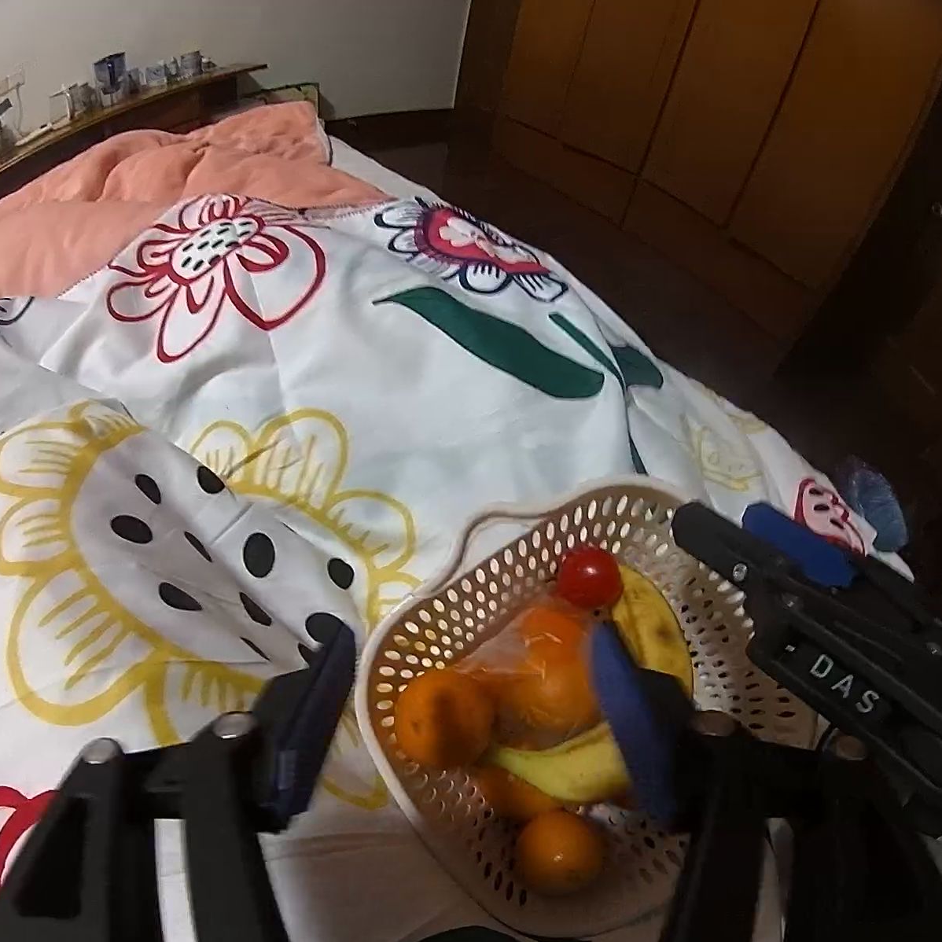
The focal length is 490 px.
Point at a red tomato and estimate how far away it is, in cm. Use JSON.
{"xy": [590, 581], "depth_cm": 20.9}
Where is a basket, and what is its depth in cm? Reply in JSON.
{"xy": [468, 602], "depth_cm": 19.0}
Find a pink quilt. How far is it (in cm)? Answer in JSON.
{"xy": [254, 155], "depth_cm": 55.5}
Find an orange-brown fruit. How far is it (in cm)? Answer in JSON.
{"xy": [442, 723], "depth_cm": 16.2}
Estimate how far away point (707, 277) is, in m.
1.378
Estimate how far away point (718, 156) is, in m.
1.060
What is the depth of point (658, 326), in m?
1.530
